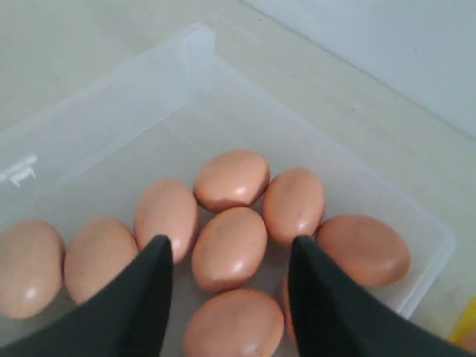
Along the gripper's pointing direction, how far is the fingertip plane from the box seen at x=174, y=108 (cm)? 23 cm
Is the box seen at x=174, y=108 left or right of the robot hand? Left
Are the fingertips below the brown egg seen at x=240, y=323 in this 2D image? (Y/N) N
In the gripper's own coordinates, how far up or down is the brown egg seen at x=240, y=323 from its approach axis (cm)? 8 cm down
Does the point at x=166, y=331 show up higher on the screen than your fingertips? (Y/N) N
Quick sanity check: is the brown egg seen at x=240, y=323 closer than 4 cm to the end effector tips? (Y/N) N
